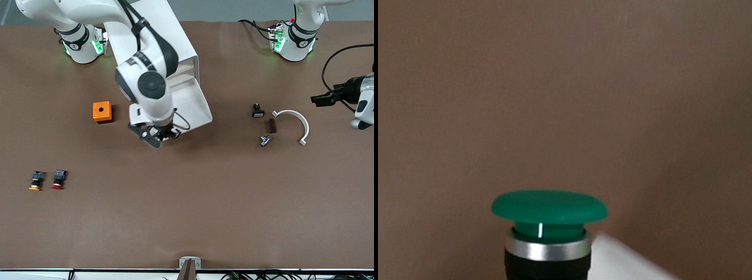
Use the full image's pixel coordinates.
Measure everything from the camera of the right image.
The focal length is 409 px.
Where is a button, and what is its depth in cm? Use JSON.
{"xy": [549, 208], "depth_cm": 12.2}
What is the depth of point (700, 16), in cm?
30.9
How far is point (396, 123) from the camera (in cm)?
31.0
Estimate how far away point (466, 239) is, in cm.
32.6
